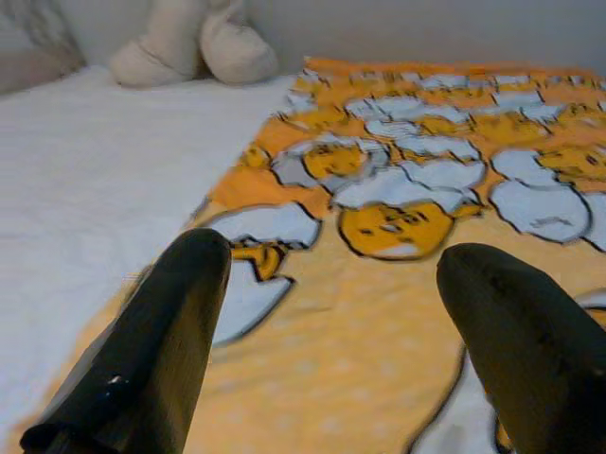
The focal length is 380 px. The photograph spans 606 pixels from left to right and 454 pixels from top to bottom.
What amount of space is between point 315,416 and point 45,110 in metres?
0.964

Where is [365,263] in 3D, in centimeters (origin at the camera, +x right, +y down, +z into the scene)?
(5.9, 3.6, 36.5)

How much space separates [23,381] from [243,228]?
0.745ft

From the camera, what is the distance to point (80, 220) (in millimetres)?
486

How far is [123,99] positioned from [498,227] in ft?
2.922

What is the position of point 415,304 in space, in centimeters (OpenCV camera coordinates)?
(9.3, 6.6, 32.0)

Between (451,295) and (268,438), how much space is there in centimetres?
18.0

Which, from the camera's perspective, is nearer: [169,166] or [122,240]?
[122,240]

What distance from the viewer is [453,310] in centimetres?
9.9

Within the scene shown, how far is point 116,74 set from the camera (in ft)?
3.433

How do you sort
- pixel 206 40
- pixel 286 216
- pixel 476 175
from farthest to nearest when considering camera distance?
pixel 206 40
pixel 476 175
pixel 286 216

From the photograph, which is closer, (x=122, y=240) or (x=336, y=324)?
(x=336, y=324)

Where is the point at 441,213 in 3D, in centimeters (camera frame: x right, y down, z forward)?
(15.9, -1.4, 44.0)

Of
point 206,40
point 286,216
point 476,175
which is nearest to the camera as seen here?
point 286,216

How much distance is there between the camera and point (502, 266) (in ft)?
0.267

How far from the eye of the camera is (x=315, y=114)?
76.7 centimetres

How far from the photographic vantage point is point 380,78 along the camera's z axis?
0.981m

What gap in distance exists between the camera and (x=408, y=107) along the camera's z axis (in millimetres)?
790

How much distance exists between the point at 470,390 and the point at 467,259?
0.203 m

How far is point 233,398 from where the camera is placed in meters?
0.244

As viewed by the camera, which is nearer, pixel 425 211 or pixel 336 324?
pixel 336 324

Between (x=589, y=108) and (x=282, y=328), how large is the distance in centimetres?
77.9

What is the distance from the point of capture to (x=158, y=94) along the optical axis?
973mm
